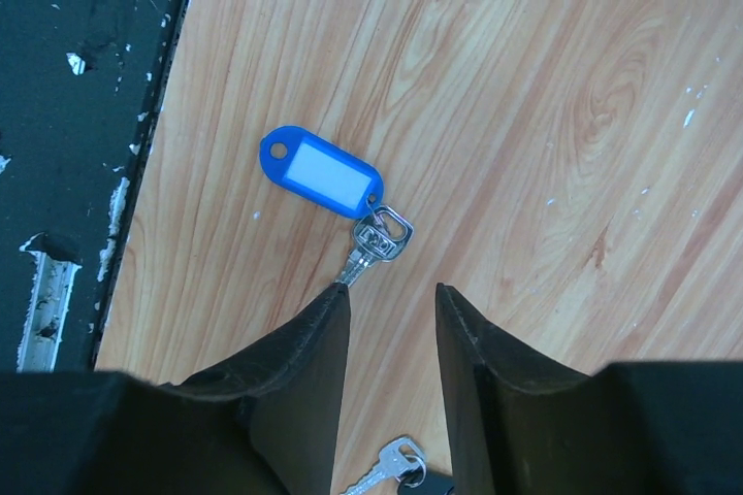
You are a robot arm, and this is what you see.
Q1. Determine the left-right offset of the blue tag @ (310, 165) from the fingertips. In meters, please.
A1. Left: 0.025 m.

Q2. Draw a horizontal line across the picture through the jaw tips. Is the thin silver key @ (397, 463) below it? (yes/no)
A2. Yes.

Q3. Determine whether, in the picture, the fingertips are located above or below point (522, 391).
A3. Above.

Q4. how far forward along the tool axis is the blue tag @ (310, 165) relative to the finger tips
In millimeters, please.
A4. 44 mm.

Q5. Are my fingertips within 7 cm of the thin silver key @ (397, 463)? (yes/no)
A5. No.

